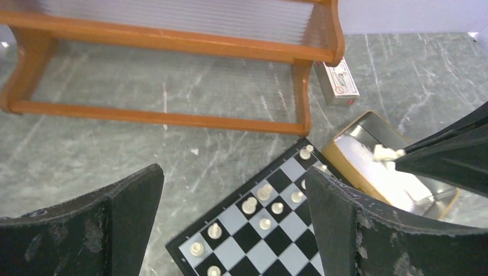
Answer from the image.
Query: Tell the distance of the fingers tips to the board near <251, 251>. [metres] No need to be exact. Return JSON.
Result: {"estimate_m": 0.24}
